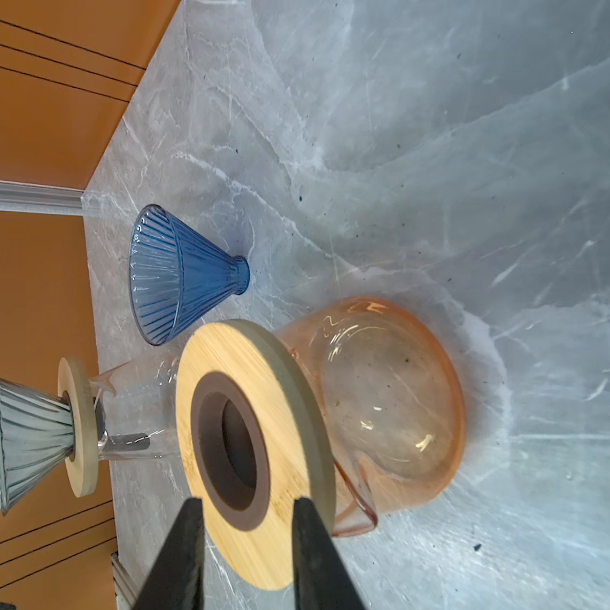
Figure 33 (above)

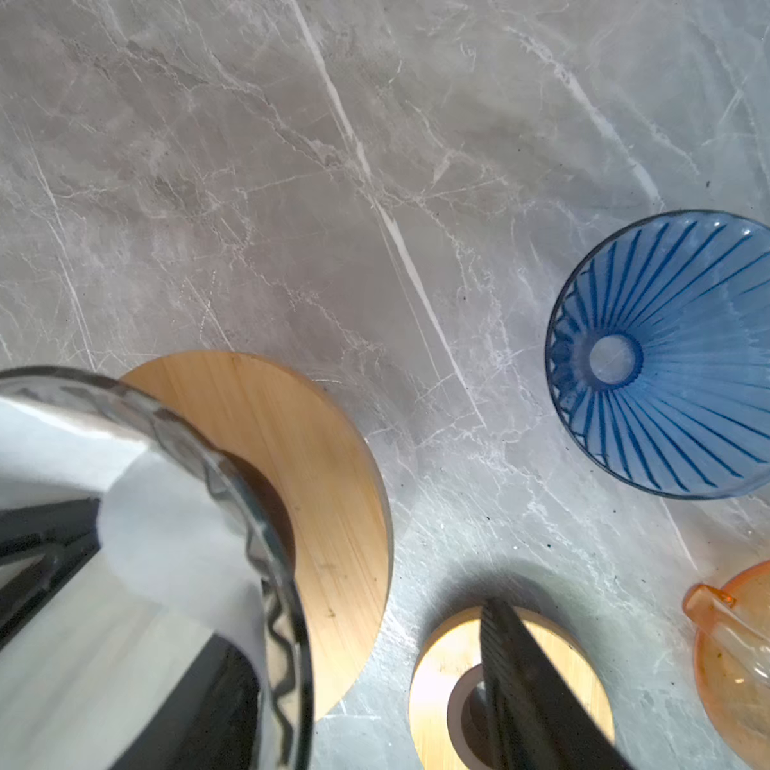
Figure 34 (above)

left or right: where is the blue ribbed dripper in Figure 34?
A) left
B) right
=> B
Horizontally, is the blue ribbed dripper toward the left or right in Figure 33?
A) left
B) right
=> A
